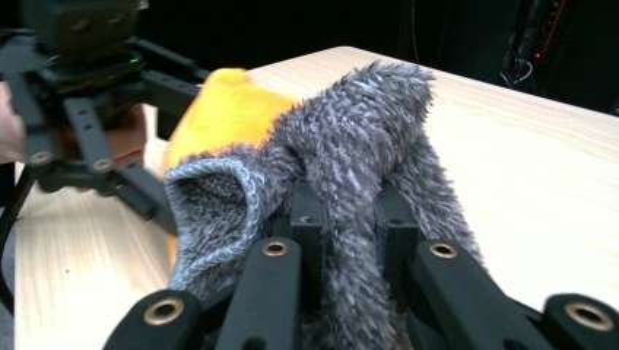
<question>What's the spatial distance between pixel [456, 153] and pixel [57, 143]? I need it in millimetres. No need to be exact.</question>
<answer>around 333 millimetres</answer>
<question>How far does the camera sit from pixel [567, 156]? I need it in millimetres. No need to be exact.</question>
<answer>around 322 millimetres</answer>
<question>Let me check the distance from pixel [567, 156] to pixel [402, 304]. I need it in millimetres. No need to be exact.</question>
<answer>around 348 millimetres</answer>
